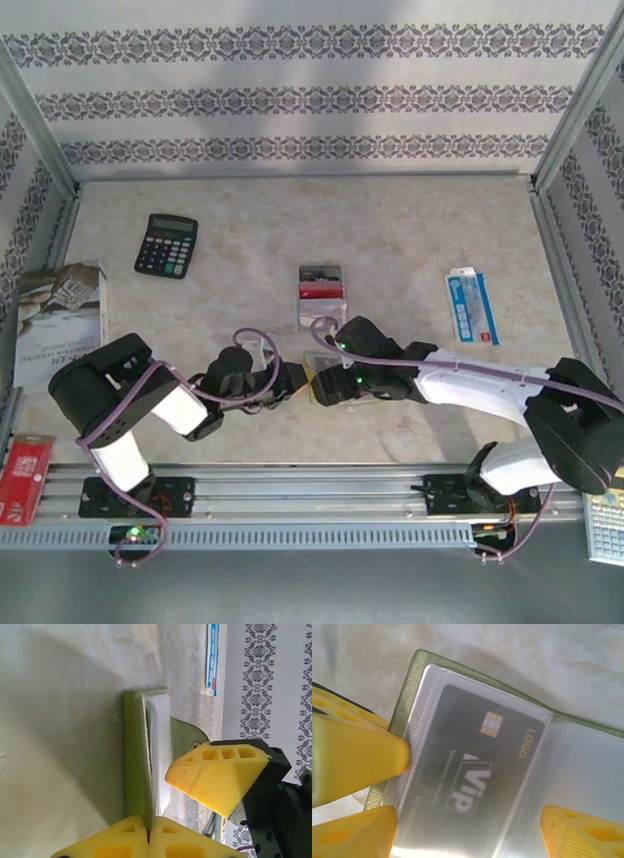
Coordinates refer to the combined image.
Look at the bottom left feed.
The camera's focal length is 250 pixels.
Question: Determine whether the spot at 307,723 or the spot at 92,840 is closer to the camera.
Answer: spot at 92,840

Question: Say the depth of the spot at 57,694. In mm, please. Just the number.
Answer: 101

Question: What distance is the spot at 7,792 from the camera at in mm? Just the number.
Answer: 82

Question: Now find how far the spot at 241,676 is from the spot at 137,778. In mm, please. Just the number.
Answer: 577

